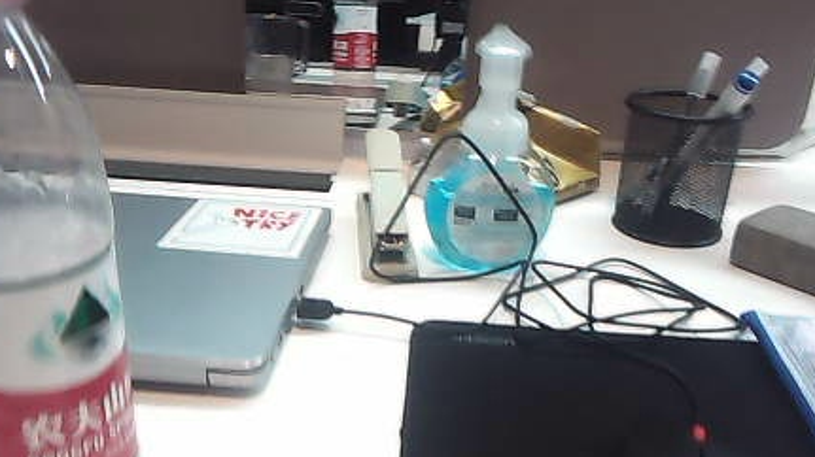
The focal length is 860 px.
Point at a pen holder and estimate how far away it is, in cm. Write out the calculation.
Pixel: (681, 152)
Edge pixels: (662, 245), (690, 96)
Apparent span = √((690 - 662)² + (245 - 96)²) = 152 px
True span ≈ 11.9 cm
Distance = focal length × true span / apparent span = 860 × 11.9 / 152 = 67.3 cm
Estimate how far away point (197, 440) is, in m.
0.406
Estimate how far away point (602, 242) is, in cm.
65.1
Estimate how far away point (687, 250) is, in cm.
64.3
